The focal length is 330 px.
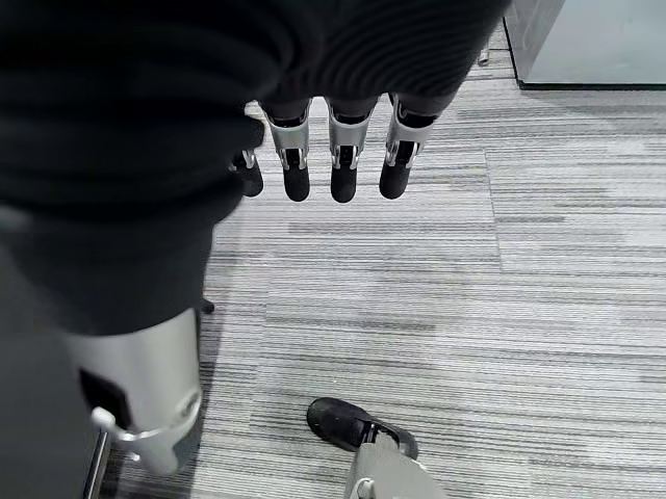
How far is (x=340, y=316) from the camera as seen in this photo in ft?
2.072

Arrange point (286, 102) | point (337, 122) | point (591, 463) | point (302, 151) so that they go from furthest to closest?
point (591, 463) → point (302, 151) → point (337, 122) → point (286, 102)

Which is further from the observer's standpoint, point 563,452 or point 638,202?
point 638,202

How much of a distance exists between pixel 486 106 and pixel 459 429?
2.300ft

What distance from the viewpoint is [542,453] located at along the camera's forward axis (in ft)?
1.672

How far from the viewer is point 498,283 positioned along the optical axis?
0.614 meters

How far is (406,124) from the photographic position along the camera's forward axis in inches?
5.28

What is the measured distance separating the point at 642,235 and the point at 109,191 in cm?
86.1

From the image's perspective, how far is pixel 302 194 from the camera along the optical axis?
198 millimetres

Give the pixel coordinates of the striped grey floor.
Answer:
[521, 311]

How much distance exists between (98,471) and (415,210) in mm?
658

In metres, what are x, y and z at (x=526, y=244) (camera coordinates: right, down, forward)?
(0.406, -0.040, 0.635)

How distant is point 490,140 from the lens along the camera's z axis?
73.2 centimetres

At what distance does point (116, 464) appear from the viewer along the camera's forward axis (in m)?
0.590

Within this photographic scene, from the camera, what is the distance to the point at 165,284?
0.205ft

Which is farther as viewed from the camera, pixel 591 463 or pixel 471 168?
pixel 471 168

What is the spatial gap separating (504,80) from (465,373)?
70.0 centimetres

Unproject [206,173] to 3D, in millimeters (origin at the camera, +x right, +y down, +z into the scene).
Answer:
(-20, -17, 60)
